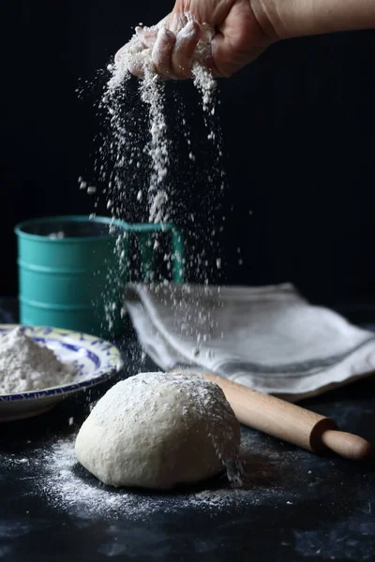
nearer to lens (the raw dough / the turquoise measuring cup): the raw dough
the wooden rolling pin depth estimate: 4 ft
